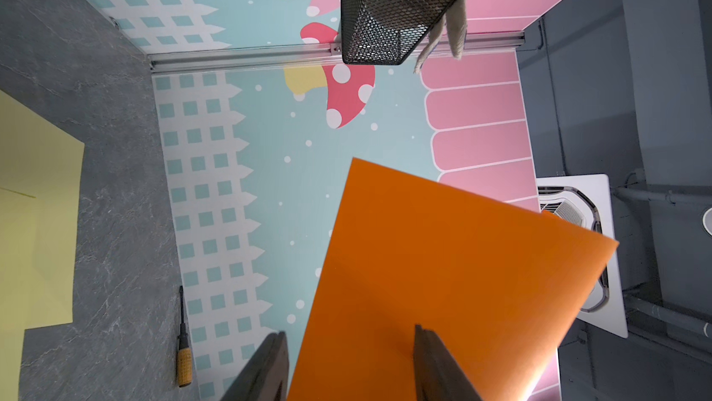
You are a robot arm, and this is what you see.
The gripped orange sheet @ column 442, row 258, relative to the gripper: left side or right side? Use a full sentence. To grasp the gripped orange sheet @ column 442, row 258, the jaws have to slide right.
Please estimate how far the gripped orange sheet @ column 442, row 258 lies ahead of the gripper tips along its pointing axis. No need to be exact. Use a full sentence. Ignoring sideways offset, the gripped orange sheet @ column 442, row 258 is ahead of the fingertips along the tool axis by 2 cm.
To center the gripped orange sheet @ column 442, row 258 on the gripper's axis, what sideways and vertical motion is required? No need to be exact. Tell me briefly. The gripper should go 3 cm right and 2 cm up.
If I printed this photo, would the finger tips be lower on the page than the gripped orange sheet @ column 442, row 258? Yes.
